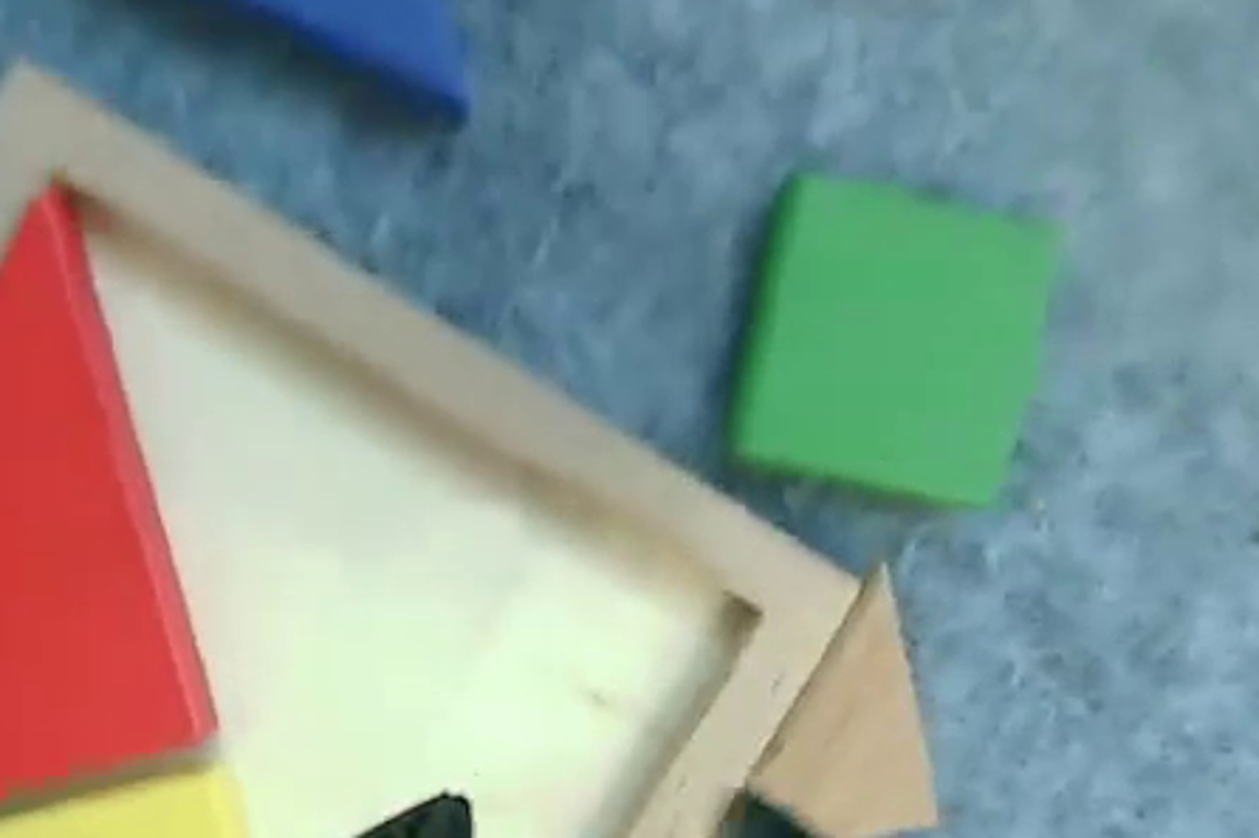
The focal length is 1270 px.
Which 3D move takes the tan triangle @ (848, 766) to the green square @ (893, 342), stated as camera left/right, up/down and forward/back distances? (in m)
0.00 m right; 0.05 m up; 0.01 m back

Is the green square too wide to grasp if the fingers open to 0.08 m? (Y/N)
N

